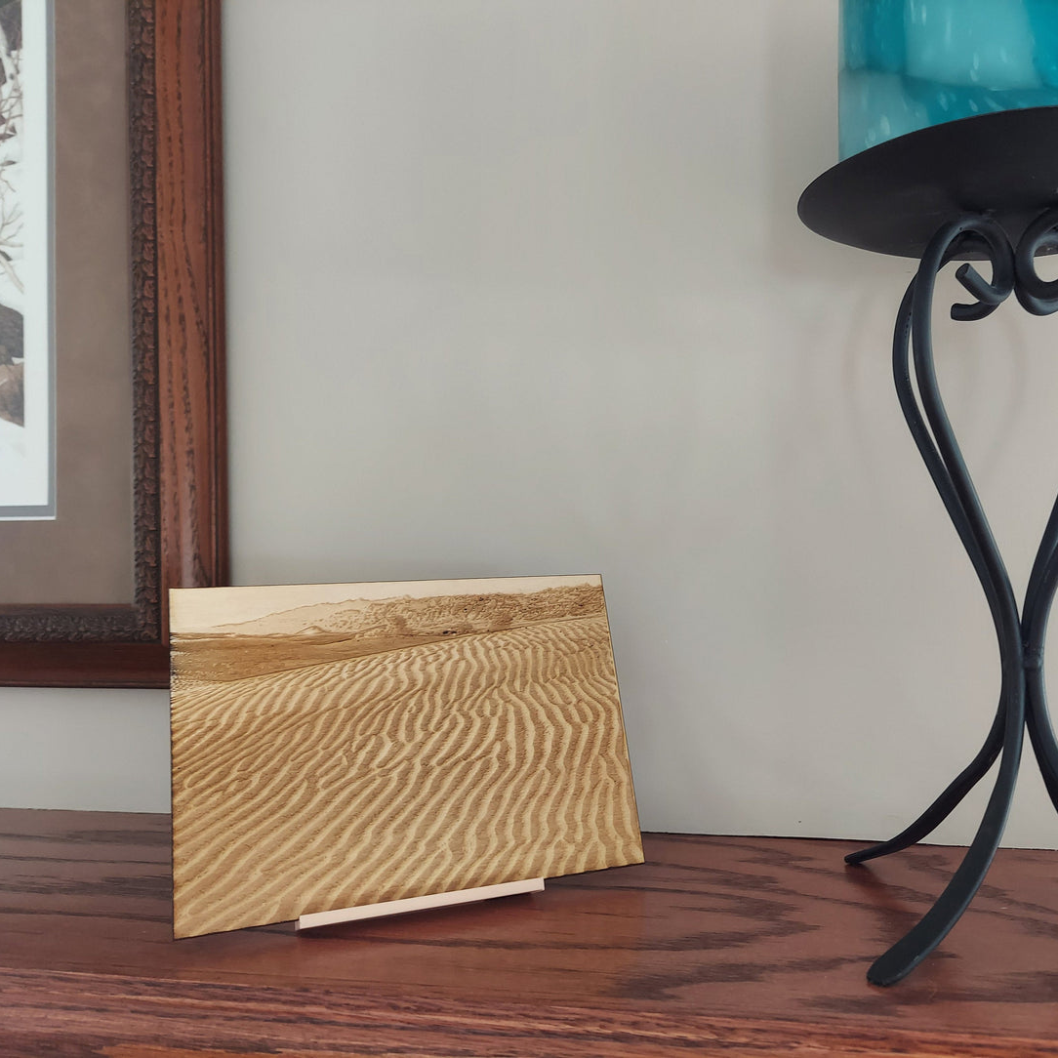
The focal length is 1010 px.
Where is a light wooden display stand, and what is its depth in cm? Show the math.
Pixel: (419, 903)
Edges: (298, 922), (543, 883)
Apparent size = sqrt((543 - 298)**2 + (922 - 883)**2) = 248 px
Real size ~ 7.7 cm
Depth = focal length * real size / apparent size = 1010 * 7.7 / 248 = 31.4 cm
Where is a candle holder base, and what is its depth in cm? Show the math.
Pixel: (1049, 557)
Edges: (936, 946), (1021, 233)
Apparent size = sqrt((1021 - 936)**2 + (946 - 233)**2) = 718 px
Real size ~ 21.0 cm
Depth = focal length * real size / apparent size = 1010 * 21.0 / 718 = 29.5 cm
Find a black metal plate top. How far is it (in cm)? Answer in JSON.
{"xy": [1030, 173], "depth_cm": 27.5}
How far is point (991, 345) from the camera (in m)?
0.380
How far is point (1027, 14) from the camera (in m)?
0.267
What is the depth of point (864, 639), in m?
0.388
